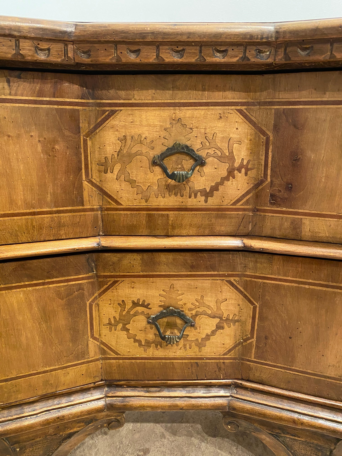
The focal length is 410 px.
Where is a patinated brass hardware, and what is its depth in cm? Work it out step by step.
Location: (174, 151)
Edges: (152, 161), (205, 161)
Size in pixels = 205 - 152 = 53 px
Physical size ≈ 9.5 cm
Depth = focal length × physical size / size in pixels = 410 × 9.5 / 53 = 73.5 cm
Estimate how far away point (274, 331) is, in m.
0.791
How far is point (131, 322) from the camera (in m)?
0.810
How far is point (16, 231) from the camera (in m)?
0.726
